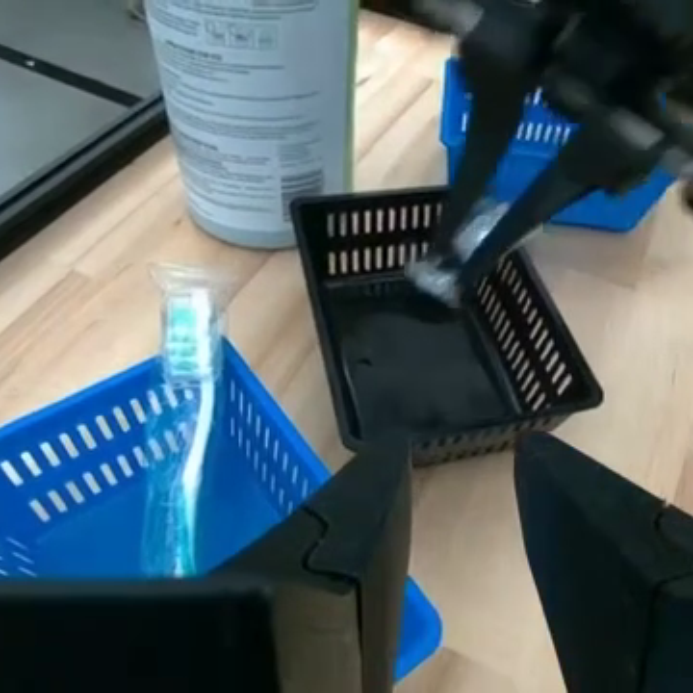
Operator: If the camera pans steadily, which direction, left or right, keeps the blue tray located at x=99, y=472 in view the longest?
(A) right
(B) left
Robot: B
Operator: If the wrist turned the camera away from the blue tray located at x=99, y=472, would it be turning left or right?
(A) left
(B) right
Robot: B
